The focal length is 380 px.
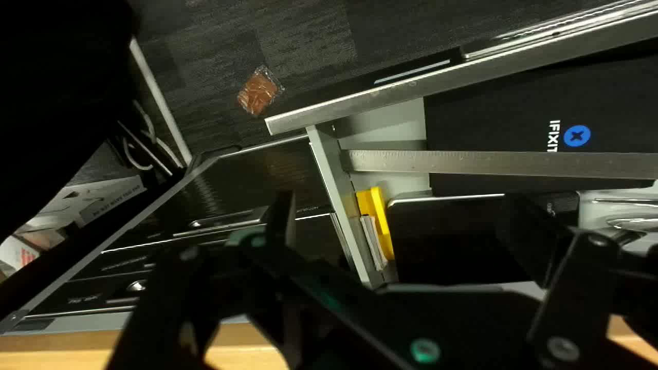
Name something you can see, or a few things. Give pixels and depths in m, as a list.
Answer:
- metal ruler (489, 162): 0.370 m

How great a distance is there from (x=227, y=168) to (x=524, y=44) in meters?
0.902

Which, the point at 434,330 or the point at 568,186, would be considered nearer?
the point at 434,330

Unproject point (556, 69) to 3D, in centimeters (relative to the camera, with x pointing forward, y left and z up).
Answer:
(32.0, -19.1, 9.9)

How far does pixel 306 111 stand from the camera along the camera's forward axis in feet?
1.217

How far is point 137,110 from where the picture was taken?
142.0 centimetres

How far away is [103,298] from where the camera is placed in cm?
62.2

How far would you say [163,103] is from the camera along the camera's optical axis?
1.384m

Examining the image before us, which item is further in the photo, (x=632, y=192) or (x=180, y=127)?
(x=180, y=127)

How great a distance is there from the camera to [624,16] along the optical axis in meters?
0.279

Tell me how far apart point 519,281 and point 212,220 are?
598 mm

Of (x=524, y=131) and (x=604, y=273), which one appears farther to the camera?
(x=524, y=131)

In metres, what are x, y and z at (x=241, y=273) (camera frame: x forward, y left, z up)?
(0.110, 0.026, -0.025)

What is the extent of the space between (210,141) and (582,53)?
4.210ft

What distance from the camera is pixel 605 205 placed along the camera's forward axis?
1.276ft

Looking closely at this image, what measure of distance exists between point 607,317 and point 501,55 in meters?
0.283

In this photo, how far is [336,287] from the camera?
3.40 inches

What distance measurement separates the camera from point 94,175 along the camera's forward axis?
1602mm
